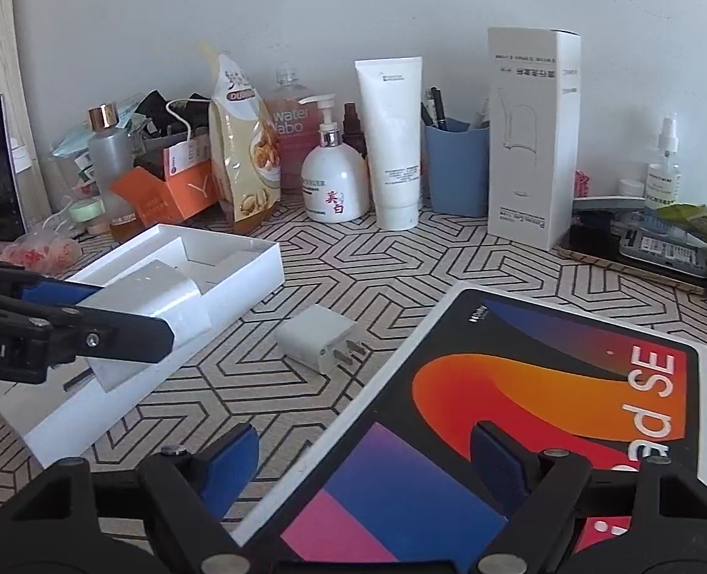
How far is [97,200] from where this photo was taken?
0.595 metres

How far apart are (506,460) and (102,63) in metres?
0.987

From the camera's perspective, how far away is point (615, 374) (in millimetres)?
216

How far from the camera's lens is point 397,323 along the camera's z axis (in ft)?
1.140

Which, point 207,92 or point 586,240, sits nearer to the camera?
point 586,240

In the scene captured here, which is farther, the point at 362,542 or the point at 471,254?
the point at 471,254

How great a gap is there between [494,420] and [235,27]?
655mm

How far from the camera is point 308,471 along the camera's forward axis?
185 millimetres

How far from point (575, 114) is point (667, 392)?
301 mm

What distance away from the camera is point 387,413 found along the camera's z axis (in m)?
0.213

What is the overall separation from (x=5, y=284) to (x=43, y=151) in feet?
3.527

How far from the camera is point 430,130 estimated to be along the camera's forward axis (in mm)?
482

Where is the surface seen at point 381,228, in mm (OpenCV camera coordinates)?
(30, -64, 506)

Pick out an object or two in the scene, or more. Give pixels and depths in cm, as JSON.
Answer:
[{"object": "smaller white charger", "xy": [315, 339], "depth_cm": 29.7}, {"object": "patterned tablecloth", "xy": [358, 267], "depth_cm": 43.1}, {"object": "tablet box", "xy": [528, 411], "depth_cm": 20.3}, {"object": "blue pen cup", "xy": [455, 173], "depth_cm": 49.4}]

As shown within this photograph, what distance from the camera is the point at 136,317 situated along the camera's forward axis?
0.548 ft

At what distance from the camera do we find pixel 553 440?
7.31 inches

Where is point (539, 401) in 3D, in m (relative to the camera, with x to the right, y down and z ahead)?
(0.089, 0.054, 0.207)

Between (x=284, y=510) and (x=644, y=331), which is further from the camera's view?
(x=644, y=331)
